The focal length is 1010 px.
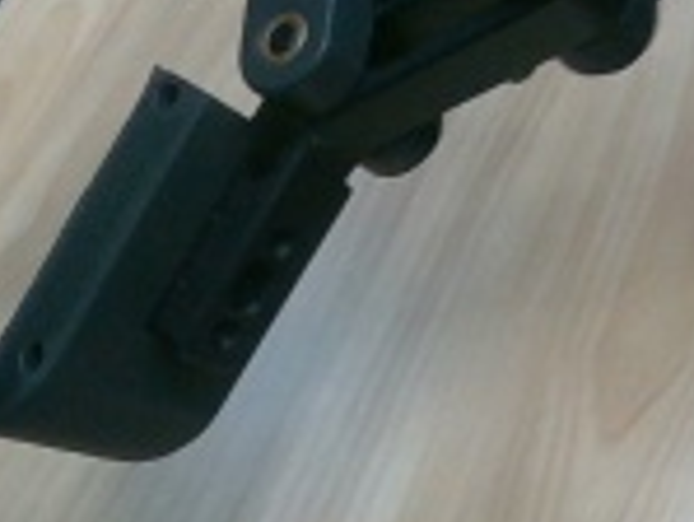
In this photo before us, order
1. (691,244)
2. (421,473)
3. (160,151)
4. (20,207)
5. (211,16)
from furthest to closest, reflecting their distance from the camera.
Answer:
1. (211,16)
2. (20,207)
3. (691,244)
4. (421,473)
5. (160,151)

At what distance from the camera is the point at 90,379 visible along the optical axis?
9.4cm

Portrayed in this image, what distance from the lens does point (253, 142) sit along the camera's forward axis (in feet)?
0.312

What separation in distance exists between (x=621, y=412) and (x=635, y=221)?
2.43 inches

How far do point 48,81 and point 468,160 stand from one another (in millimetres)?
144

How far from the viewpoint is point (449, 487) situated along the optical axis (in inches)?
9.65

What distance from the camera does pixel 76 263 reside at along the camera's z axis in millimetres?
93

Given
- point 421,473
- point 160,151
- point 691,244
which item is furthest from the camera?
point 691,244

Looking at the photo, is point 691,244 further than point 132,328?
Yes

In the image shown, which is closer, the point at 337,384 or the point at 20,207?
the point at 337,384

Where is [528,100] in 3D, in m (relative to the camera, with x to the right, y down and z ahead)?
(0.056, -0.049, 0.320)

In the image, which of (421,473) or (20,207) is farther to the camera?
(20,207)

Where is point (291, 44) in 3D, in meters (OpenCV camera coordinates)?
(-0.005, -0.019, 0.092)

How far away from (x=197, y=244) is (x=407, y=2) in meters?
0.029

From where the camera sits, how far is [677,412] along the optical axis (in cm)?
25.2

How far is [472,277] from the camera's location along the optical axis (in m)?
0.282

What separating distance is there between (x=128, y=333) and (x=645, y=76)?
261mm

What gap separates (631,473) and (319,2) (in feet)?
0.608

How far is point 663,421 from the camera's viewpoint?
25.0 centimetres

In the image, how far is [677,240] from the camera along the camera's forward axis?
28.3cm

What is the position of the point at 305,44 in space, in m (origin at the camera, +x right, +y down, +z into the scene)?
(-0.004, -0.018, 0.088)

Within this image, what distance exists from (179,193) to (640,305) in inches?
7.98

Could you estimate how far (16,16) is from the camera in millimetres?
365
